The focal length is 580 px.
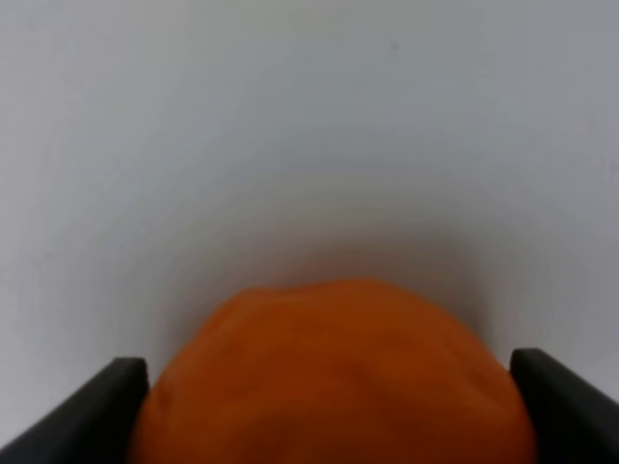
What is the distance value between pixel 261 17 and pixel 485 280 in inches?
3.17

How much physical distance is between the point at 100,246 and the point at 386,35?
0.262 ft

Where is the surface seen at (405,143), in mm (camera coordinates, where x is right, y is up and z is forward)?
(23, 21, 134)

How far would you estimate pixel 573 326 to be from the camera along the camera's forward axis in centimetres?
14.7

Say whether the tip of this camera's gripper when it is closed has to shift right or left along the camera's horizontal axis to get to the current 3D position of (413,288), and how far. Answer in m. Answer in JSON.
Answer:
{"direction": "right", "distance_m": 0.021}

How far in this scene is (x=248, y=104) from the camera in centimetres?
13.0

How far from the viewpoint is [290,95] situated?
130 mm

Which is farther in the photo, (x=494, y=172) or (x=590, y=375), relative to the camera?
(x=494, y=172)

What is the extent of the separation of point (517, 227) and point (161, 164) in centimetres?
8.5

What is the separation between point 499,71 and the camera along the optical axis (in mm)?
131

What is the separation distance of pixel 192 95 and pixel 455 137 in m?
0.060

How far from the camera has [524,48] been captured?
13.1 cm

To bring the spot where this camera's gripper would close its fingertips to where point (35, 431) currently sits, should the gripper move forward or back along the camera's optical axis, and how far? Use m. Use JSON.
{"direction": "back", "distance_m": 0.026}

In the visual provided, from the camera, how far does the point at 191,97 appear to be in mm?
128

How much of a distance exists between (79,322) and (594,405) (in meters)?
0.110

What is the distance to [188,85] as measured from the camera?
0.419 ft

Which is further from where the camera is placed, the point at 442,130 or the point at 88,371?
the point at 442,130

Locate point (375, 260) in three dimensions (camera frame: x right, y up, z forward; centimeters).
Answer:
(1.6, -0.6, 14.0)

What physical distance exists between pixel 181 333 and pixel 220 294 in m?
0.014

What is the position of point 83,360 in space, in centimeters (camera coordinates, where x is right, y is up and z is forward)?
(-5.3, -3.0, 14.1)

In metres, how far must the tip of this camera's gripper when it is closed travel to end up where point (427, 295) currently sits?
0.038

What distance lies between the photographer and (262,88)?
0.129 m

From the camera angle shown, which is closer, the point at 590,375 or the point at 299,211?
the point at 590,375

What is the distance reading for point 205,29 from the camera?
0.125 m

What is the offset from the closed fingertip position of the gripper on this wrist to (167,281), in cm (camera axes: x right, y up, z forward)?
(-3.8, 2.0, 1.8)
